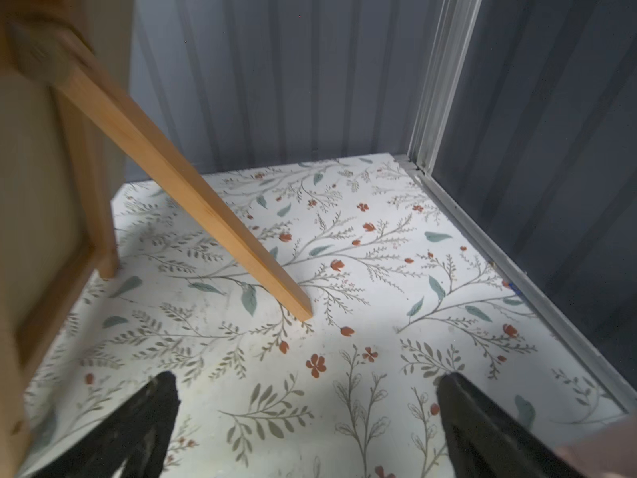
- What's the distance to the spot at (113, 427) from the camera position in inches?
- 2.6 inches.
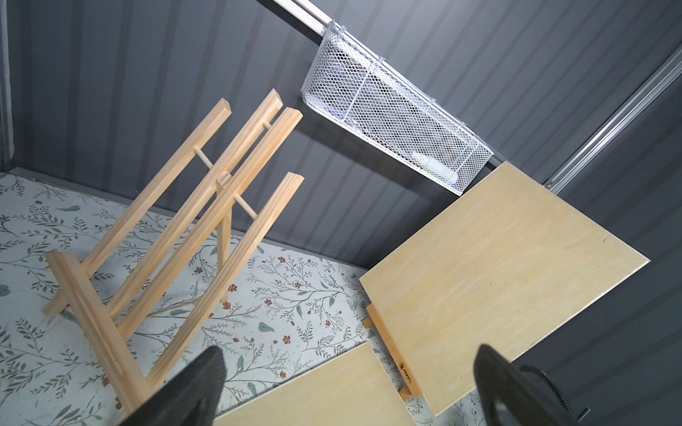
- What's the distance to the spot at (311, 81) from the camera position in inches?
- 17.5 inches.
